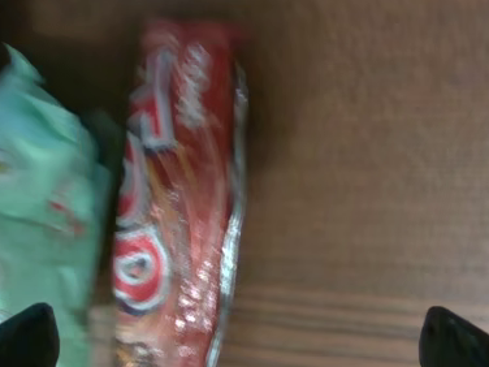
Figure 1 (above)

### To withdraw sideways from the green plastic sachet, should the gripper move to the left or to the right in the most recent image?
Right

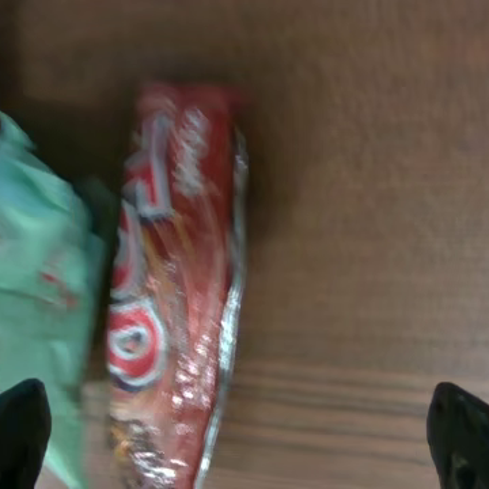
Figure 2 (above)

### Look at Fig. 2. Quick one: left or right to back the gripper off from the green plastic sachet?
Right

